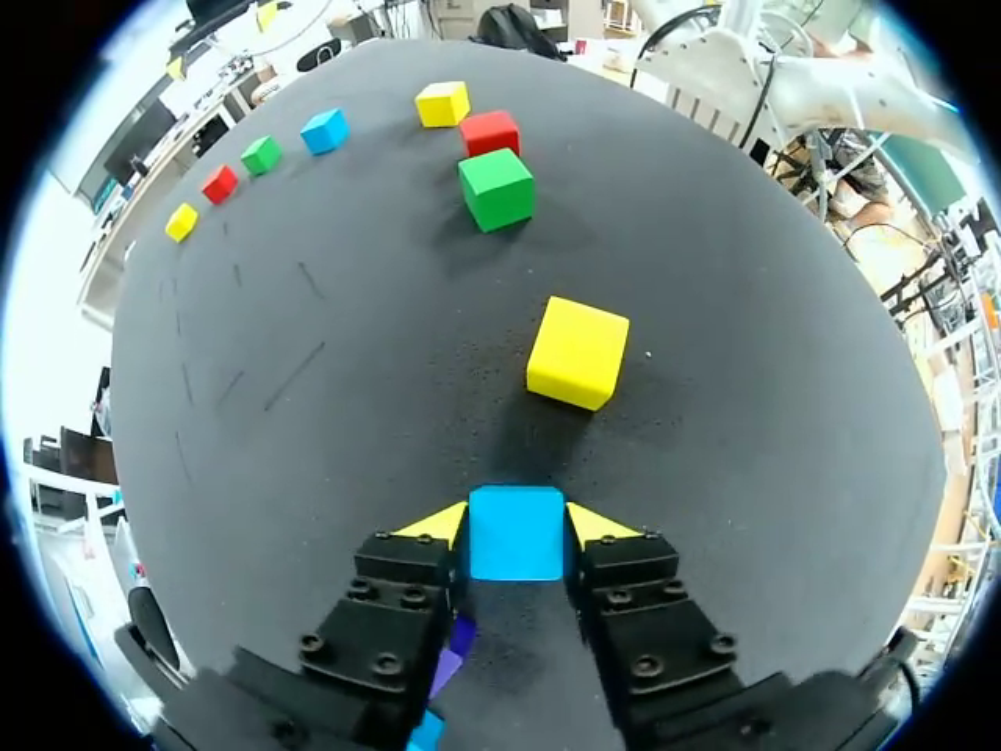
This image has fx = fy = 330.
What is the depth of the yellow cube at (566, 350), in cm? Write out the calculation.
Actual size ≈ 3.0 cm
Opposite edges: (535, 341), (620, 368)
Apparent size = sqrt((620 - 535)^2 + (368 - 341)^2) = 89 px
Distance = focal length * actual size / apparent size = 330 * 3.0 / 89 = 11.1 cm
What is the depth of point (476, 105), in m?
0.204
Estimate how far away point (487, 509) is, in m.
0.103
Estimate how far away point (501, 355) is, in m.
0.143
